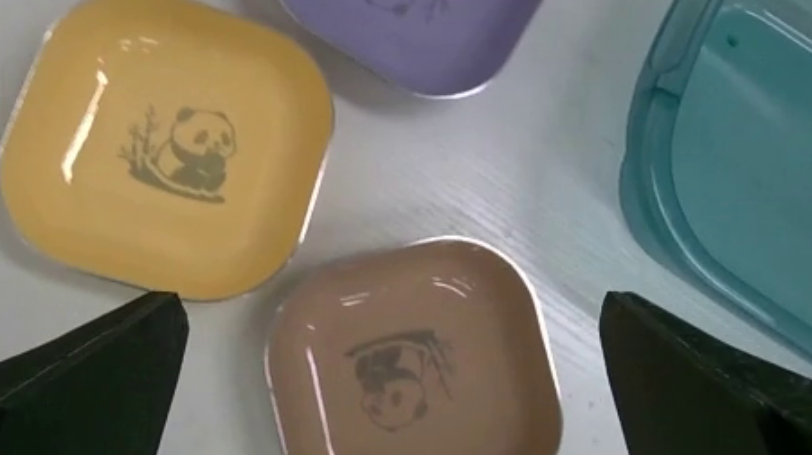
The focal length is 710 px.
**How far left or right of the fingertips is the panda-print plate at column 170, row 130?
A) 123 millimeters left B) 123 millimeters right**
A)

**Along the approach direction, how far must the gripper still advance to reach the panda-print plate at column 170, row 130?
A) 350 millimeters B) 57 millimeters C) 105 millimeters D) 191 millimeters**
D)

